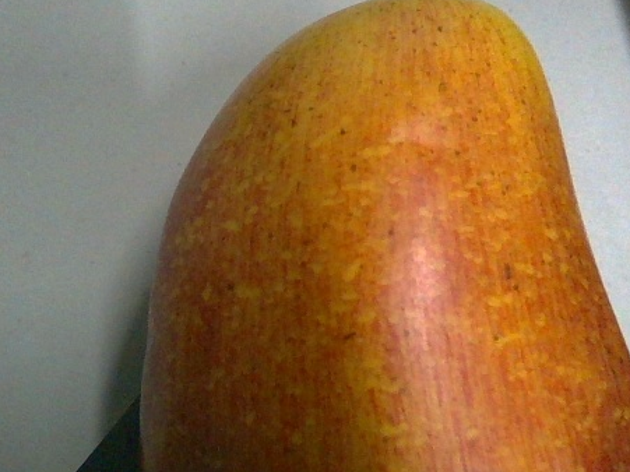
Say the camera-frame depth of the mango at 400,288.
Somewhere near 54 millimeters.
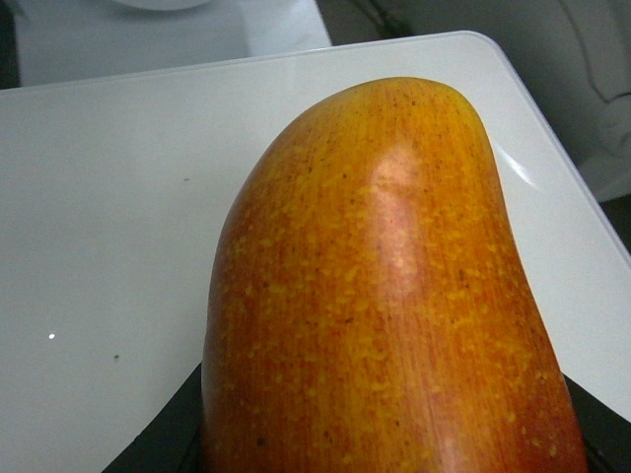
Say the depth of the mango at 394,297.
Somewhere near 55 millimeters.
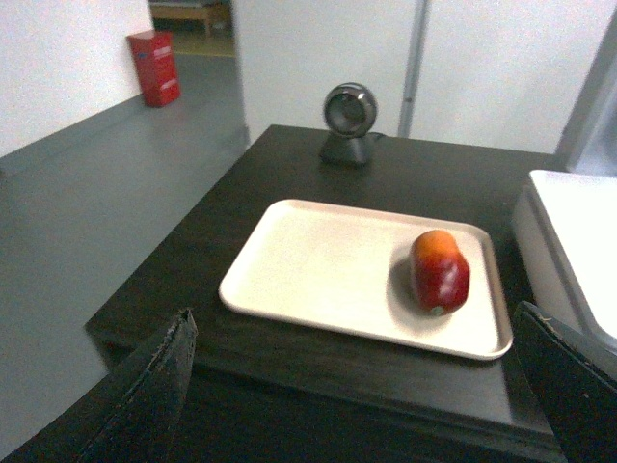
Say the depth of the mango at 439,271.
Somewhere near 385 millimeters.
